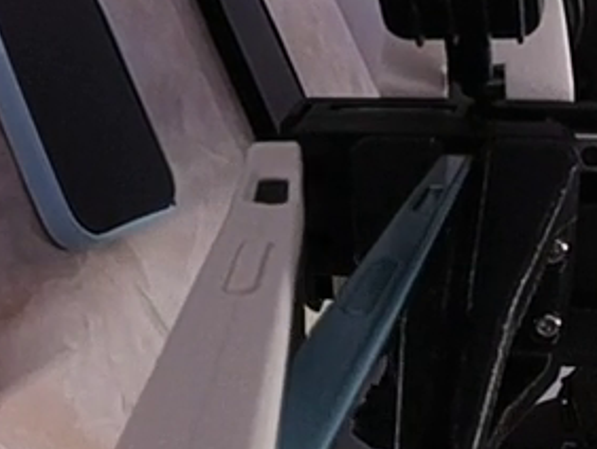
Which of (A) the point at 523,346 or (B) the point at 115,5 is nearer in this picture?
(A) the point at 523,346

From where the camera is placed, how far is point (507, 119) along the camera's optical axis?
0.562ft

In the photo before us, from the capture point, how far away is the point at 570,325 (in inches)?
7.25

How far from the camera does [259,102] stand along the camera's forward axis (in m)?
0.41

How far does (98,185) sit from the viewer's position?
0.801 ft

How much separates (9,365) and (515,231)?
0.14 meters

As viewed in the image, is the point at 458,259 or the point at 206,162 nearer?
the point at 458,259

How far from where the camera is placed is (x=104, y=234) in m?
0.24

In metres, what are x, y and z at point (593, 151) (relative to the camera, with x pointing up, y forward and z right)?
(0.017, 0.173, 0.072)

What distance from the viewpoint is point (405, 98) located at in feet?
0.62

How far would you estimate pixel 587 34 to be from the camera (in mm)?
231

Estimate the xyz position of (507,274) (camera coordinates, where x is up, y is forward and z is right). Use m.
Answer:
(-0.010, 0.139, 0.040)

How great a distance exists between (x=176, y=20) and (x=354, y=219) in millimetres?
237

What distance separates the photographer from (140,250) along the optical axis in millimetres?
275

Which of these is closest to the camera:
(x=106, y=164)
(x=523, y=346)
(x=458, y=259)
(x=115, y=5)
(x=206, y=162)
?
(x=458, y=259)

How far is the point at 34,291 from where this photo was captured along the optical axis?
0.22 m

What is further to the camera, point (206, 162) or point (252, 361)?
point (206, 162)

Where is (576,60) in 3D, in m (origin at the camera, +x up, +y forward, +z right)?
(0.054, 0.235, 0.093)

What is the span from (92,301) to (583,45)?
184 mm

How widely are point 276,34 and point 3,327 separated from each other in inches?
12.30

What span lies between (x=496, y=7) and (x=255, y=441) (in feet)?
0.35

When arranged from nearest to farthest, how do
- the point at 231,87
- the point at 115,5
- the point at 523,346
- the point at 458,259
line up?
the point at 458,259
the point at 523,346
the point at 115,5
the point at 231,87
